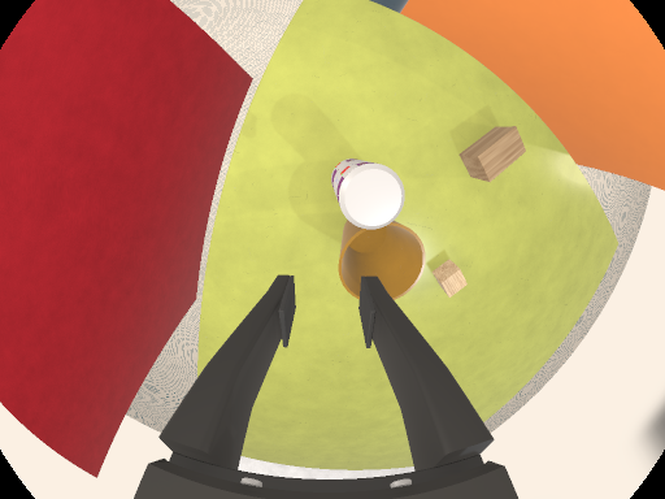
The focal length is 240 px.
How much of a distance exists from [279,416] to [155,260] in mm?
692

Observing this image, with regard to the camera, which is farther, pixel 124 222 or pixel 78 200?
pixel 124 222

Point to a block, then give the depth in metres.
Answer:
[492, 152], 0.245 metres

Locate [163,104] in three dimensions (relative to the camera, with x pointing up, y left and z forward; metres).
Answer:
(0.386, 0.452, 0.450)

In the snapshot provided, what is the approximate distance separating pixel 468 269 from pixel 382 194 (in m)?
0.281

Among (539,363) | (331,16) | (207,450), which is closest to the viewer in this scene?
(207,450)

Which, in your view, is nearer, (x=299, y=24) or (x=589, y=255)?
(x=299, y=24)

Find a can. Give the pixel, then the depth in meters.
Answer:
[368,192], 0.178 meters

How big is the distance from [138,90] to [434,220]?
66.6 centimetres

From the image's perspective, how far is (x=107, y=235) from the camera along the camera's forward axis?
0.423 meters

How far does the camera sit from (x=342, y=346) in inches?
16.35

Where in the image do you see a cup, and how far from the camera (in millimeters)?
(381, 257), 319 millimeters

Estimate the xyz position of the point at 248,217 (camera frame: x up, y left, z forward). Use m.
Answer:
(0.044, 0.115, 0.315)

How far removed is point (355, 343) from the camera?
1.359 ft

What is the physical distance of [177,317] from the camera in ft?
3.642

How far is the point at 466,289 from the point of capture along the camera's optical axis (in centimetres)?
38.3

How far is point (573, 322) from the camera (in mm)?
486

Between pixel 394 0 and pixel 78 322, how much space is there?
89.2cm

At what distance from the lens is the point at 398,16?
0.690ft

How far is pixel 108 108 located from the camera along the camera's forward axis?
27.5cm

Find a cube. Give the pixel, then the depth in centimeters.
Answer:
(450, 277), 32.8 centimeters
